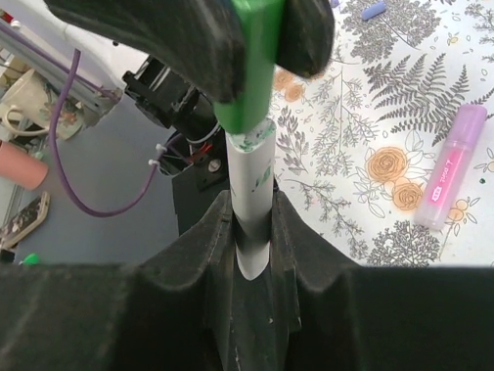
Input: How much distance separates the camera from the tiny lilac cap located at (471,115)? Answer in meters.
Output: 0.332m
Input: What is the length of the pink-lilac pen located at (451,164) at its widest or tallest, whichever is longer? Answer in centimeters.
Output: 11.7cm
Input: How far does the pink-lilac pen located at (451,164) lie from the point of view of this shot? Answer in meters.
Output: 0.321m
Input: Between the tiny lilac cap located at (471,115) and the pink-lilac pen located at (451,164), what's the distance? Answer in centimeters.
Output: 4.9cm
